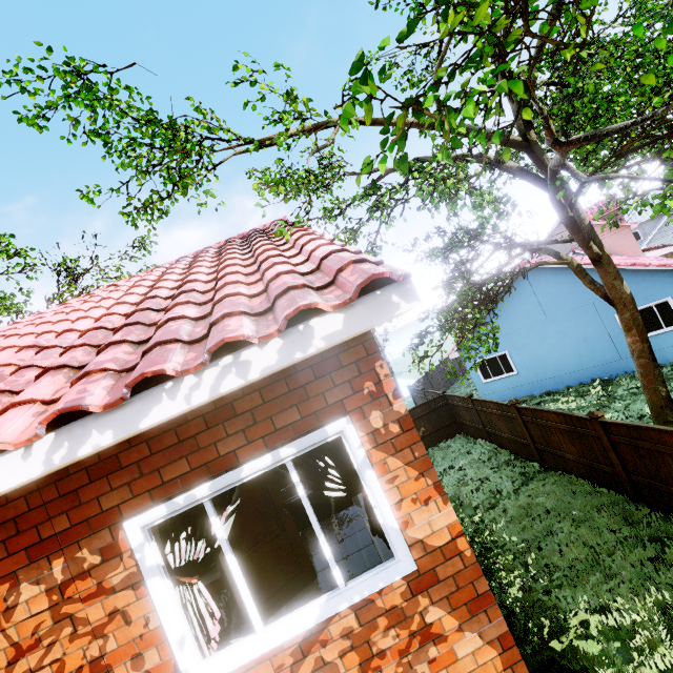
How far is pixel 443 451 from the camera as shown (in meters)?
16.5

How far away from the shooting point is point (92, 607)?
2.64 metres

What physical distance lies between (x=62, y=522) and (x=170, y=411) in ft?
5.01

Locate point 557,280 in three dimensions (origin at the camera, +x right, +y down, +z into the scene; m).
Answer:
(11.07, -2.81, 16.83)

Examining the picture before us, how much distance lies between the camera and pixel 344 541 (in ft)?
17.0

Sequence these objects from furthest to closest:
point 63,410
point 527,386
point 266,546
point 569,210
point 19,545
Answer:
point 527,386
point 569,210
point 266,546
point 19,545
point 63,410

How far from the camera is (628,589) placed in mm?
6312

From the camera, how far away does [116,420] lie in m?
2.21

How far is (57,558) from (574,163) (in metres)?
13.8

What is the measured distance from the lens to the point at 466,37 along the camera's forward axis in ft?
21.4

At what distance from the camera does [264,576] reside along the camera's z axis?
430 centimetres

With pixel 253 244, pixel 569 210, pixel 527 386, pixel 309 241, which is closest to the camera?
pixel 309 241

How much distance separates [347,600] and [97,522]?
2.13 m

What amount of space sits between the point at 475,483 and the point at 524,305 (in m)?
10.2

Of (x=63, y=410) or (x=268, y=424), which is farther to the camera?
(x=268, y=424)

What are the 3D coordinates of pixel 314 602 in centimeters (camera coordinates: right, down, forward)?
(-18, 221, 280)

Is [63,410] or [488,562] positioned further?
[488,562]

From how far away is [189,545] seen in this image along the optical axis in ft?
9.45

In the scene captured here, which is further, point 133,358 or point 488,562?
point 488,562

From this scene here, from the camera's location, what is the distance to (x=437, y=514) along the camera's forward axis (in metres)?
2.92

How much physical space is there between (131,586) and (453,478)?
1284 centimetres

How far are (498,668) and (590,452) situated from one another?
27.5ft

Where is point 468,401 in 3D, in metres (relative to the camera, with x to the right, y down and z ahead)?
(6.02, 2.95, 15.36)
